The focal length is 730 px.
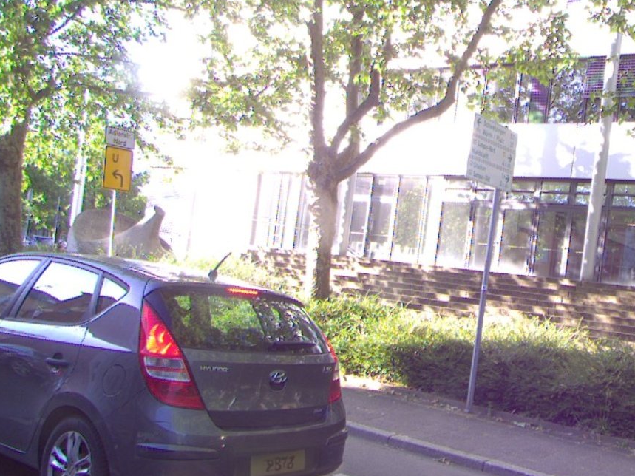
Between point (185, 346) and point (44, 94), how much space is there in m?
17.1

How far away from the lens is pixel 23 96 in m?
17.0

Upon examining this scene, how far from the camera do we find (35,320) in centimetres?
505

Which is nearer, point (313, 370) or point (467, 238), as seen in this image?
point (313, 370)

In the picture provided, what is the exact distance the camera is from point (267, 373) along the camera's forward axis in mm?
4437

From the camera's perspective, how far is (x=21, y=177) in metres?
19.3

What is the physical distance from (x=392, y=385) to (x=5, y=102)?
13.1 m

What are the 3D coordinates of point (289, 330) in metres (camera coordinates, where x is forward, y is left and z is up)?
(5.08, 0.18, -0.61)

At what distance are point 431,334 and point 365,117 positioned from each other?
381 centimetres

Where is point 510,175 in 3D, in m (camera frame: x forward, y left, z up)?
(9.10, -2.45, 0.78)

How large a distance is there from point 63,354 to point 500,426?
5.41m

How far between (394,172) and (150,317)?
23121 mm

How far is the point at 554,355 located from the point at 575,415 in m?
1.43

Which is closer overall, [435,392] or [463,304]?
[435,392]

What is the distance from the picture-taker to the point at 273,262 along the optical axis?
77.7 feet

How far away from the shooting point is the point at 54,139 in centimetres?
2518

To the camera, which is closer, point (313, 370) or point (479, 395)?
point (313, 370)

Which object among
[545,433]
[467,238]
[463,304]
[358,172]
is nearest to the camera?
[545,433]

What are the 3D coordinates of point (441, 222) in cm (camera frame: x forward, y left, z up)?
(2569, -440, 53)

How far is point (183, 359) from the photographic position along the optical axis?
165 inches

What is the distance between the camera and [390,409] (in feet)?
29.0

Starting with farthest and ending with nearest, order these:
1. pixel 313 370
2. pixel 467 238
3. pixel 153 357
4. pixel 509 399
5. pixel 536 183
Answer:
pixel 467 238 → pixel 536 183 → pixel 509 399 → pixel 313 370 → pixel 153 357

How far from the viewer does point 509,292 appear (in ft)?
57.6
